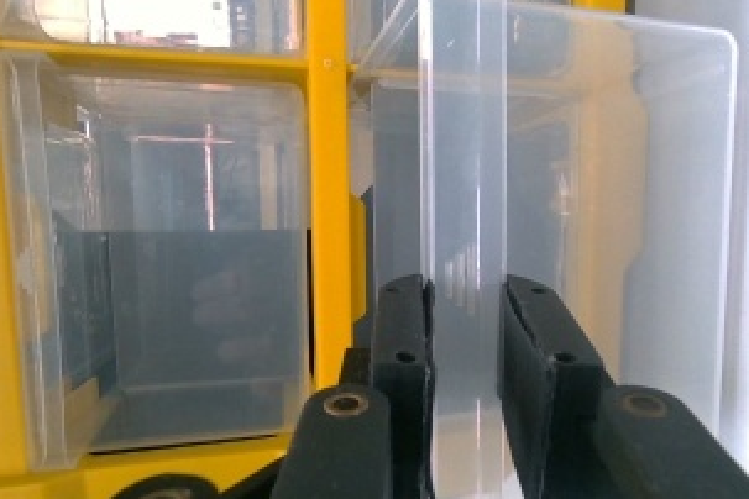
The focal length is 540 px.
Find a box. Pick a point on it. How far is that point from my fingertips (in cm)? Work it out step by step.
Where the fingertips would meet: at (451, 327), depth ≈ 11.4 cm
Box: at (156, 161), depth ≈ 16.3 cm
Ahead = object depth − fingertip depth = 16.3 − 11.4 = 4.9 cm
Right of the fingertips ≈ -8.5 cm
Down from the fingertips ≈ -4.7 cm
Straight-line distance = √(ahead² + right² + down²) = √(4.9² + (-8.5)² + (-4.7)²) = 10.9 cm
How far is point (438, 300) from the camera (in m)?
0.087
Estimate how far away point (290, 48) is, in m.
0.167
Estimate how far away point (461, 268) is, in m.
0.086
